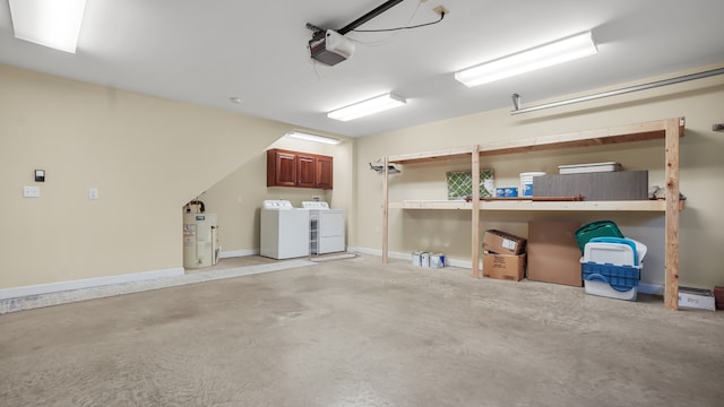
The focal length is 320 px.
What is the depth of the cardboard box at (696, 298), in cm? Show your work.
Edge pixels: (678, 296), (715, 300)
Real size ≈ 38.1 cm
Size in pixels = √((715 - 678)² + (300 - 296)²) = 37 px
Distance = focal length · real size / size in pixels = 320 · 38.1 / 37 = 329.5 cm
